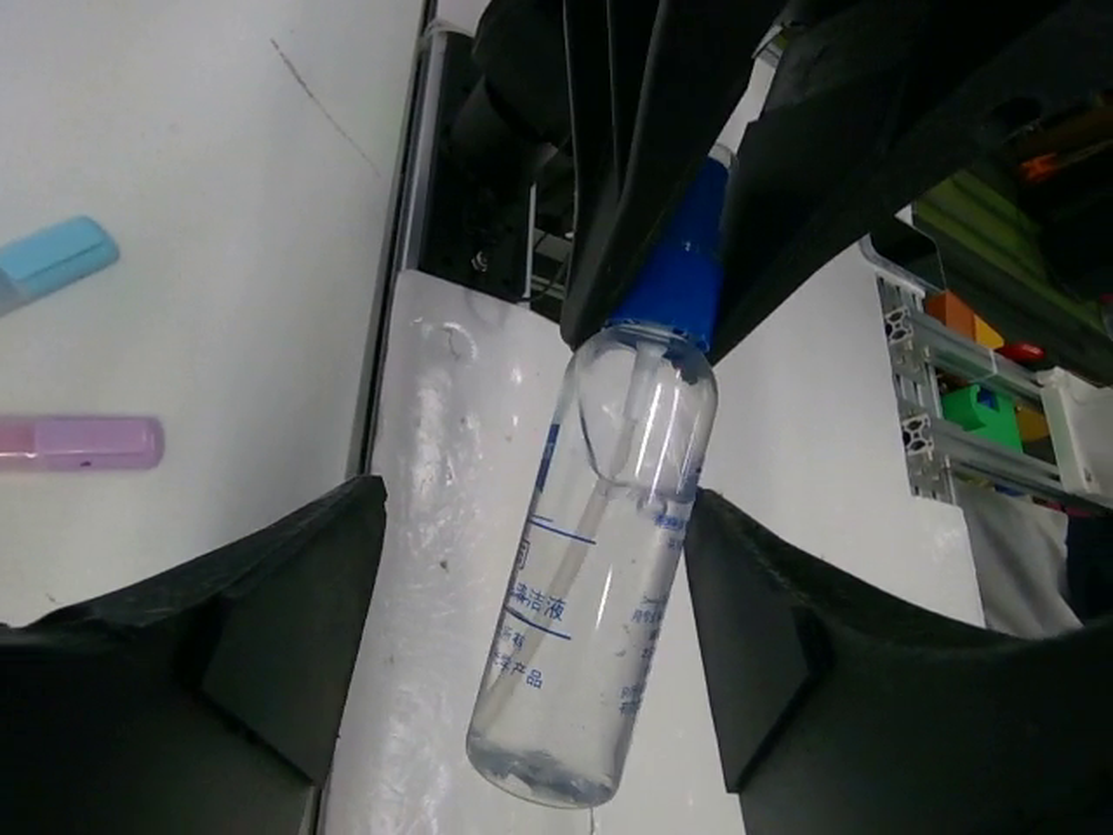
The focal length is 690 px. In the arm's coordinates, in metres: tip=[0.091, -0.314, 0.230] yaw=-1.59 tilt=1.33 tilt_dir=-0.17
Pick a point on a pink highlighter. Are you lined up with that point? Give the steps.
Pink highlighter: at (56, 444)
Going straight down, the gripper lands at: (528, 500)
Offset right in the picture ≈ -0.111 m
Offset up in the picture ≈ 0.058 m
Picture right, in the arm's axes = (cos(yaw), sin(yaw)) = (cos(-1.59), sin(-1.59)) = (-0.019, -1.000)
Picture up, in the arm's axes = (-sin(yaw), cos(yaw)) = (1.000, -0.019)
Move = offset right · picture right + offset up · picture up = -0.111 · (-0.019, -1.000) + 0.058 · (1.000, -0.019) = (0.060, 0.110) m
New position = tip + move = (0.091, -0.314) + (0.060, 0.110) = (0.151, -0.204) m
Distance to move = √(0.060² + 0.110²) = 0.125 m
Lined up (within 0.02 m)? 0.125 ≥ 0.02, so no
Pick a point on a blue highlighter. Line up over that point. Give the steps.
Blue highlighter: at (66, 251)
Going straight down, the gripper lands at: (528, 500)
Offset right in the picture ≈ -0.129 m
Offset up in the picture ≈ 0.144 m
Picture right, in the arm's axes = (cos(yaw), sin(yaw)) = (cos(-1.59), sin(-1.59)) = (-0.019, -1.000)
Picture up, in the arm's axes = (-sin(yaw), cos(yaw)) = (1.000, -0.019)
Move = offset right · picture right + offset up · picture up = -0.129 · (-0.019, -1.000) + 0.144 · (1.000, -0.019) = (0.146, 0.126) m
New position = tip + move = (0.091, -0.314) + (0.146, 0.126) = (0.237, -0.188) m
Distance to move = √(0.146² + 0.126²) = 0.193 m
Lined up before moving (within 0.02 m)? 0.193 ≥ 0.02, so no
